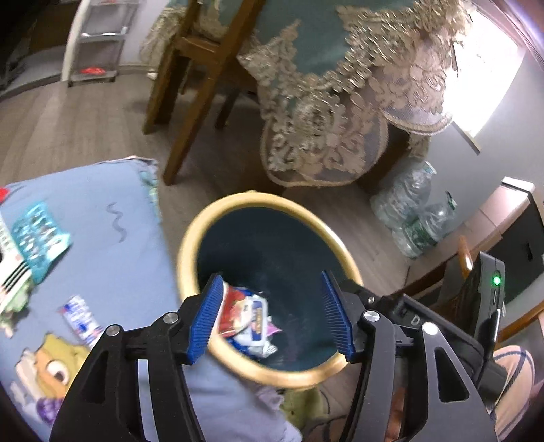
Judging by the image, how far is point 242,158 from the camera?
84.6cm

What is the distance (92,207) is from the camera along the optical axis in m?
0.180

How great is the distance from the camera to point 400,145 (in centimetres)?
108.6

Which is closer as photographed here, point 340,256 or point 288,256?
point 340,256

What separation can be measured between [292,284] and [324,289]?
30.1 cm

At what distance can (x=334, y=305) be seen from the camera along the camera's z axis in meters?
0.091

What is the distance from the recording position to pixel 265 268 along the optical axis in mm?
406

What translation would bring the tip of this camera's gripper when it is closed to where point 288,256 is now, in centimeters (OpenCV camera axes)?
(2.9, 2.2, 24.1)

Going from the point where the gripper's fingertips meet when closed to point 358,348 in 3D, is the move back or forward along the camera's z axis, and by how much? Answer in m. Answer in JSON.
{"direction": "back", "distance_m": 0.068}

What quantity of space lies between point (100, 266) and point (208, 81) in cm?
42.0

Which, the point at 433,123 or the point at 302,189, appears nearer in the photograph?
the point at 433,123

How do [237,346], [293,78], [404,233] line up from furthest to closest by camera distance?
[404,233] > [237,346] > [293,78]

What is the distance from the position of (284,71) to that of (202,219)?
0.257 metres

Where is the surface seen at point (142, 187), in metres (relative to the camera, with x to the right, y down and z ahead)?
(-0.175, -0.050, 0.239)

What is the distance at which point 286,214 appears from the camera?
323 millimetres

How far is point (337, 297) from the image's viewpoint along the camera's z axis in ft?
0.301

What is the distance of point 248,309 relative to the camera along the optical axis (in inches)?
14.12

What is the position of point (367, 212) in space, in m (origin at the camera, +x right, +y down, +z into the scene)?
(0.554, -0.072, 1.140)

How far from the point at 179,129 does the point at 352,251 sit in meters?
0.898

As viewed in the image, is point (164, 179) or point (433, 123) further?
point (164, 179)

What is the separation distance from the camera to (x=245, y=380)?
0.162m

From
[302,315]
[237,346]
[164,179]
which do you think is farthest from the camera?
[164,179]

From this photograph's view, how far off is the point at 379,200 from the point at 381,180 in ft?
0.531

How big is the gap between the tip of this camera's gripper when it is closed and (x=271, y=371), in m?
0.101

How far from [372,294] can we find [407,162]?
4.214 feet

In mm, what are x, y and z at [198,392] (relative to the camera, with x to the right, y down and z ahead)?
(-66, 150, 133)

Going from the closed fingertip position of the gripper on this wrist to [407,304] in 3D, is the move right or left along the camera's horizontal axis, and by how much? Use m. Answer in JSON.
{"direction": "right", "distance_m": 0.086}
